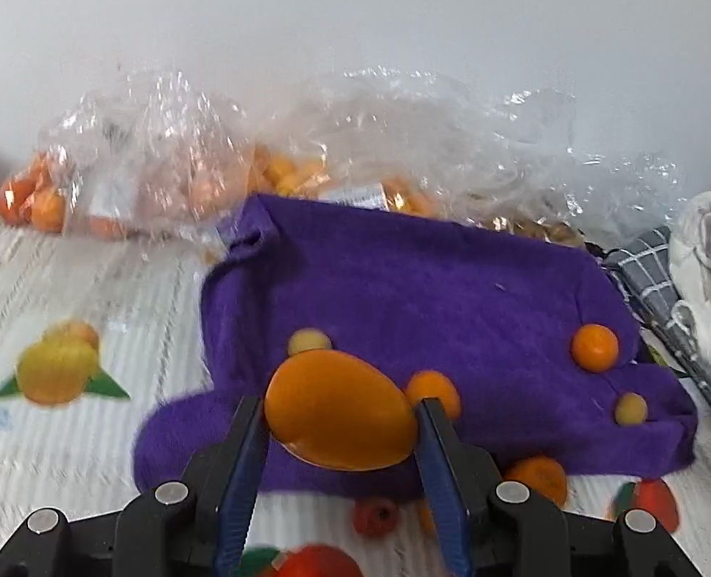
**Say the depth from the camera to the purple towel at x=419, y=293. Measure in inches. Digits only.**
13.3

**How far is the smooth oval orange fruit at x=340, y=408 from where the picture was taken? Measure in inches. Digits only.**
4.2

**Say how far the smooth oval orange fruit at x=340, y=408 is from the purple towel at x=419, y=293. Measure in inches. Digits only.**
9.4

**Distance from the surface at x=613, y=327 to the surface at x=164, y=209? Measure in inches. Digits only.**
15.0

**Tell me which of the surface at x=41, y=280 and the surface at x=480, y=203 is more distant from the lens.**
surface at x=480, y=203

